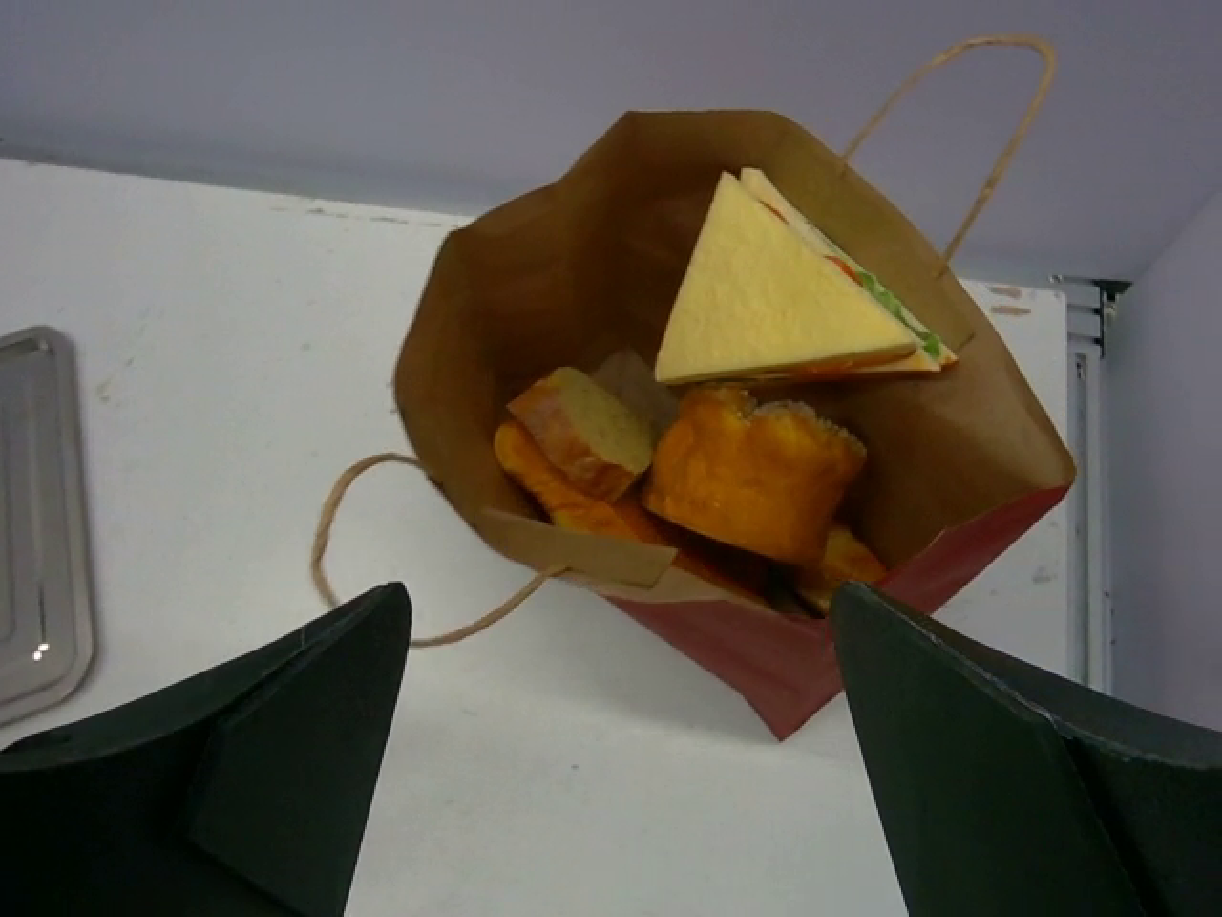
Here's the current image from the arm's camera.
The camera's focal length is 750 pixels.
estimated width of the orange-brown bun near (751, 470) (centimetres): 11.0
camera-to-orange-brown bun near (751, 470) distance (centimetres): 41.8
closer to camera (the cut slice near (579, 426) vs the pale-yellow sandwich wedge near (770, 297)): pale-yellow sandwich wedge
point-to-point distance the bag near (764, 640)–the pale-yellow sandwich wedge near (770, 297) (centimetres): 16.3
